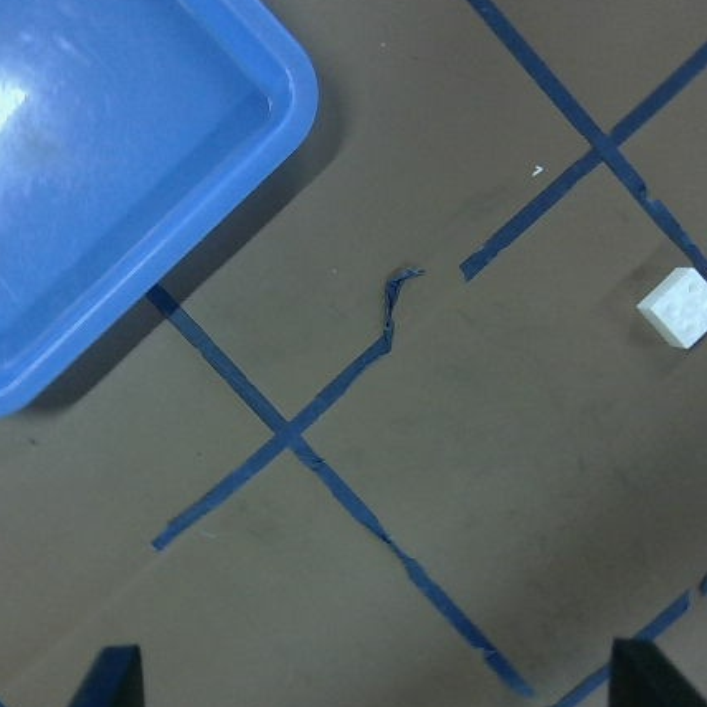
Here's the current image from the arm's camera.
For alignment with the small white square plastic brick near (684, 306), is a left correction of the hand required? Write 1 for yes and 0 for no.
0

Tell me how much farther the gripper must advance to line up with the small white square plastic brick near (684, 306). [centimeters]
26.8

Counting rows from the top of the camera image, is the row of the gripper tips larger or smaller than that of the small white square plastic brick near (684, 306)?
larger

